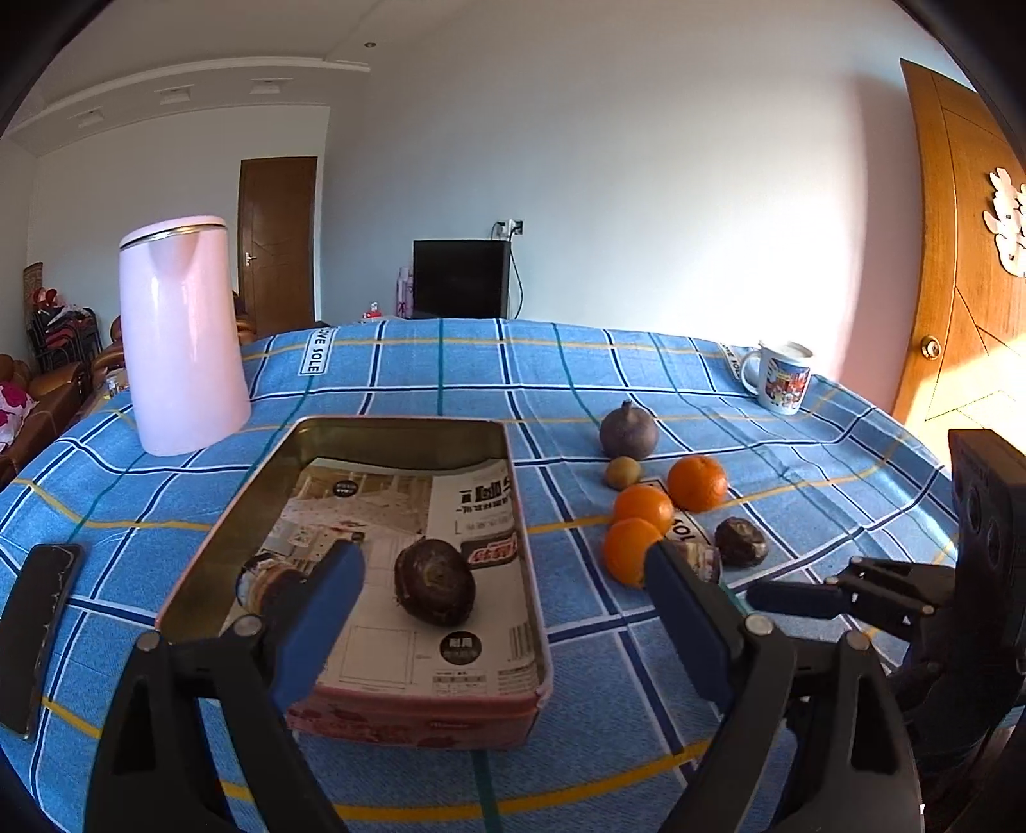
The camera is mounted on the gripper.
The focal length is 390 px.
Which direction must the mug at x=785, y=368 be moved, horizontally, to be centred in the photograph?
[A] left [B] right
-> A
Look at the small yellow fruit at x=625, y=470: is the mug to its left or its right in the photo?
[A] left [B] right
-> B
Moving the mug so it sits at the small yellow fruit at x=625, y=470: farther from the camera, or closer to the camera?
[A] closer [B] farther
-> A
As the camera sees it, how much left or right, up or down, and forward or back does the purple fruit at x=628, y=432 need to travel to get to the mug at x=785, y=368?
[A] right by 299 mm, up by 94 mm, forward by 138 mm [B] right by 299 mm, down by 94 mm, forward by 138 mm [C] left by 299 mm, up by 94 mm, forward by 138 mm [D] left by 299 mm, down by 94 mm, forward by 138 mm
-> A
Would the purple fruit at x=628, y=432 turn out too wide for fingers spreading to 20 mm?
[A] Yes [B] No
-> A
